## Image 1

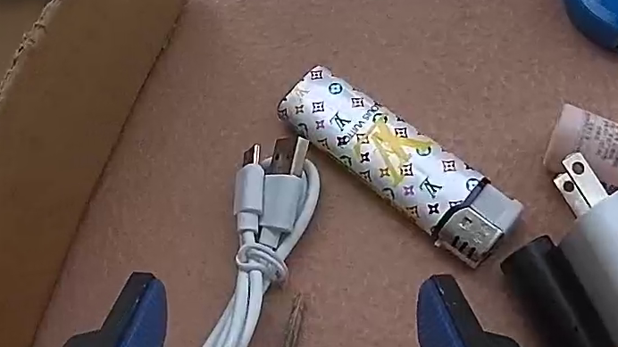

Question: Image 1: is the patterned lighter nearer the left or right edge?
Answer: Right.

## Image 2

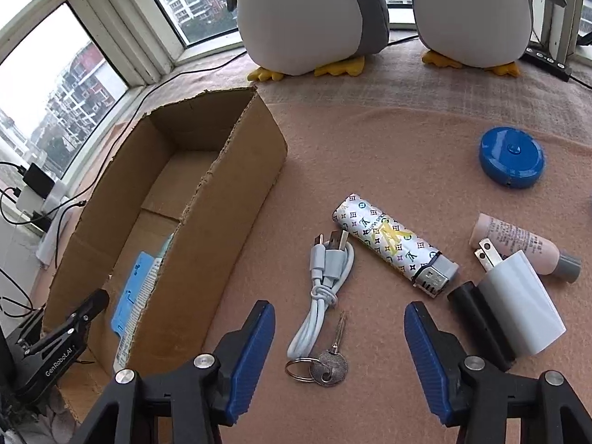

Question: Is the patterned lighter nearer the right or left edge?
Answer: Right.

